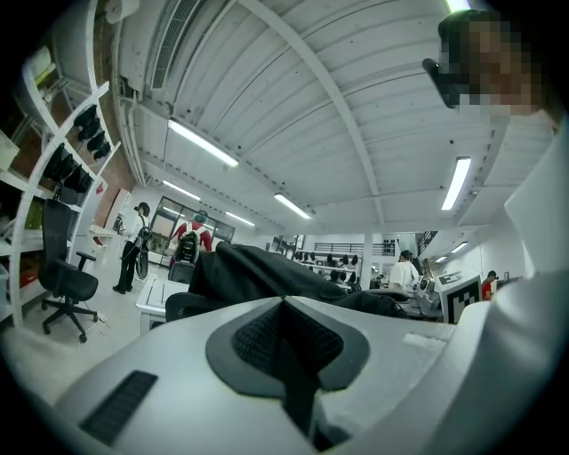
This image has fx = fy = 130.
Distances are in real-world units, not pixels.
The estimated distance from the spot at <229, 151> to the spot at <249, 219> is 293 cm.
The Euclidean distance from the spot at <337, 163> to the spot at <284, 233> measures 334 cm.
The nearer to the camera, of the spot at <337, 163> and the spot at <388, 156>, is the spot at <388, 156>.
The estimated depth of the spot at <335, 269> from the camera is 337 cm.
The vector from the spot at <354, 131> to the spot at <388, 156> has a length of 80 cm.
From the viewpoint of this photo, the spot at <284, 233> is 502 cm away.
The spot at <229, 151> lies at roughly 221 cm from the camera.
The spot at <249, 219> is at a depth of 491 cm.
